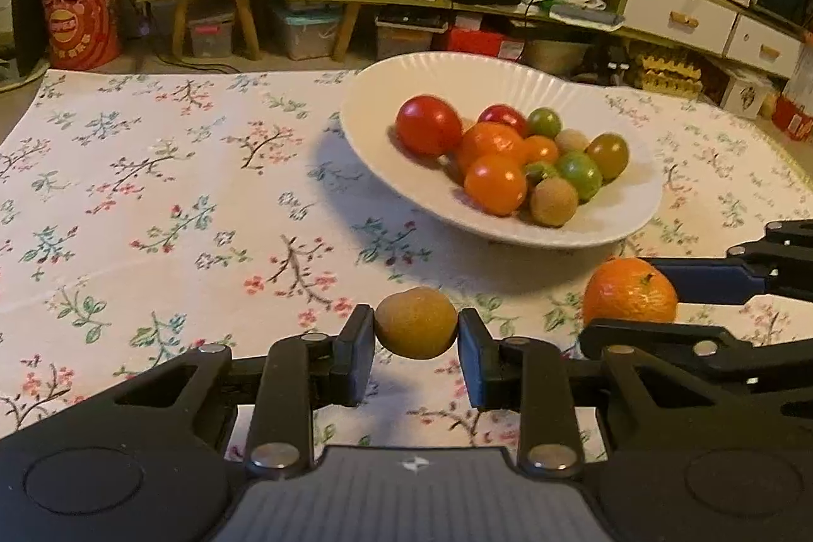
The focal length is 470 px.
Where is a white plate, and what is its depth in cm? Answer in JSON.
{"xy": [379, 95], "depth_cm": 30.2}
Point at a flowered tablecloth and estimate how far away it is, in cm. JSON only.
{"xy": [146, 190], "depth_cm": 25.1}
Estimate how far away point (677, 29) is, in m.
1.19
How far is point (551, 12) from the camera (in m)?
1.10
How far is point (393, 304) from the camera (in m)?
0.15
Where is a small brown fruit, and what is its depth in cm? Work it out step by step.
Position in the image: (417, 324)
Opposite edges: (415, 288), (415, 359)
Size in pixels = 359 - 288 = 71 px
True size ≈ 2.3 cm
Depth = focal length · true size / size in pixels = 470 · 2.3 / 71 = 15.2 cm
